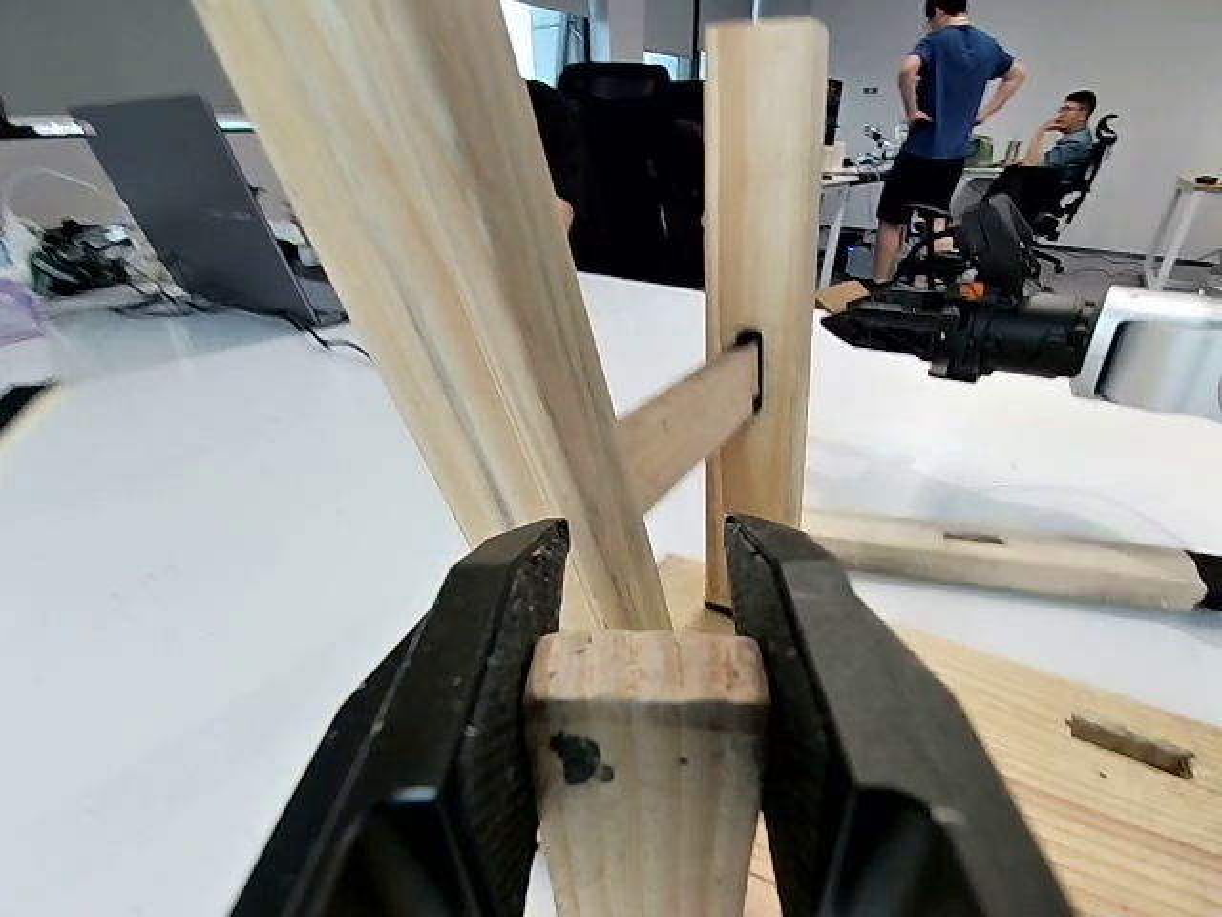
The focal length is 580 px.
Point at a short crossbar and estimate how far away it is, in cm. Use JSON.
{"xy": [646, 747], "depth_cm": 7.1}
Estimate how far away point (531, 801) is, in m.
0.076
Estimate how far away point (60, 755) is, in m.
0.214
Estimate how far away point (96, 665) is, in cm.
25.1
